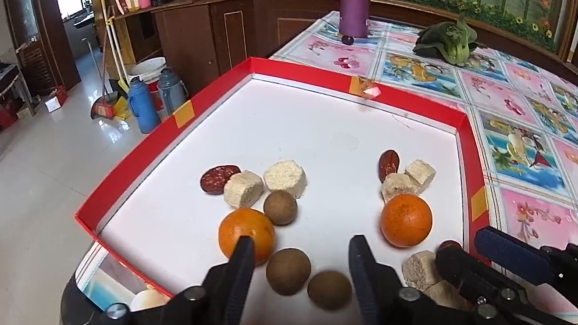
> Measured side to side, is the brown round fruit @ <289, 265> larger than 0.05 metres? Answer yes or no.
no
> Checking: how far is the brown round fruit @ <289, 265> from my camera right now (meters)? Number only.
0.137
> Tell me how far it is between the kiwi @ <328, 289> and the brown round fruit @ <289, 265>. I need it in meters. Number only.
0.025
> Can you see whether the red-rimmed white tray or the kiwi @ <328, 289> is farther from the camera?
red-rimmed white tray
